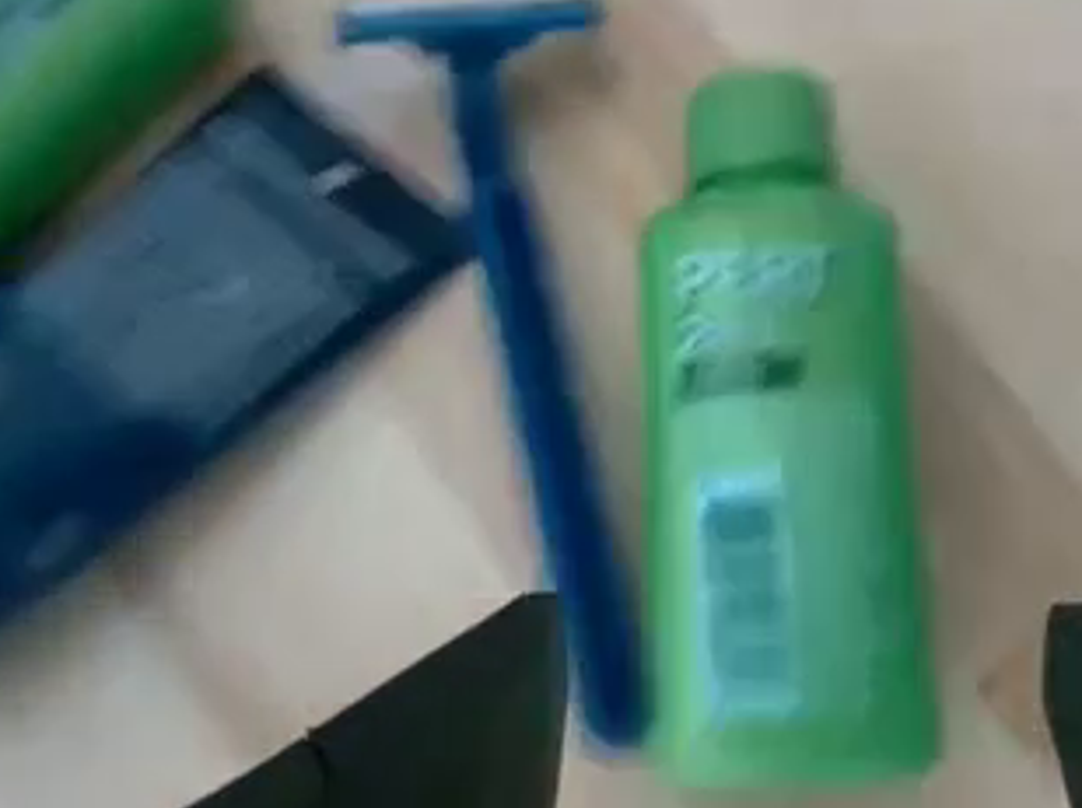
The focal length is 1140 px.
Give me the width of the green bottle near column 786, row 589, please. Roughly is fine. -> roughly 3 centimetres
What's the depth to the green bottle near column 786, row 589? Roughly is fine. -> roughly 14 centimetres
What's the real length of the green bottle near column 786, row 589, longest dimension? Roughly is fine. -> roughly 10 centimetres
